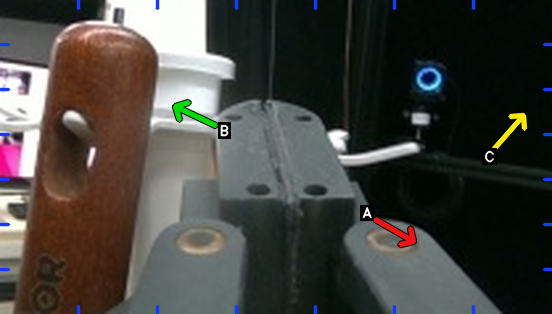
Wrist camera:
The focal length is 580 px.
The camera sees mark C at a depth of 1.3 m.
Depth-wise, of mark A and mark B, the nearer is mark A.
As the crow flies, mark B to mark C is 1.3 m.
